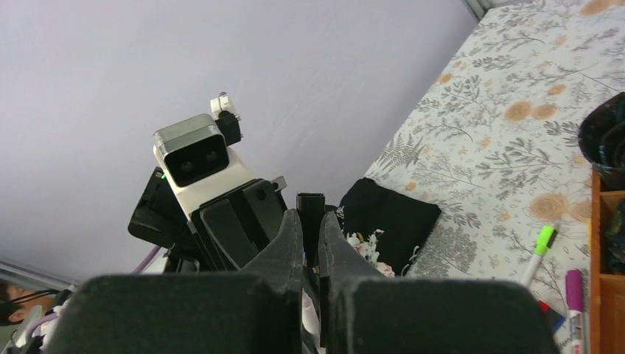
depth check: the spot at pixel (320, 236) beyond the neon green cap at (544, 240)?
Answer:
no
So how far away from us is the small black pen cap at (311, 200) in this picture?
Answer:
about 5.6 inches
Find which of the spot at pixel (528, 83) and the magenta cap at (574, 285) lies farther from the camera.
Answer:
the spot at pixel (528, 83)
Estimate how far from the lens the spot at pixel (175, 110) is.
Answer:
about 24.2 inches
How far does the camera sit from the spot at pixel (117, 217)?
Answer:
about 25.3 inches
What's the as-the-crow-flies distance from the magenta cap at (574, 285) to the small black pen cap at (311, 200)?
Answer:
about 13.3 inches
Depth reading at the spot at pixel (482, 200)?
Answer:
about 18.5 inches
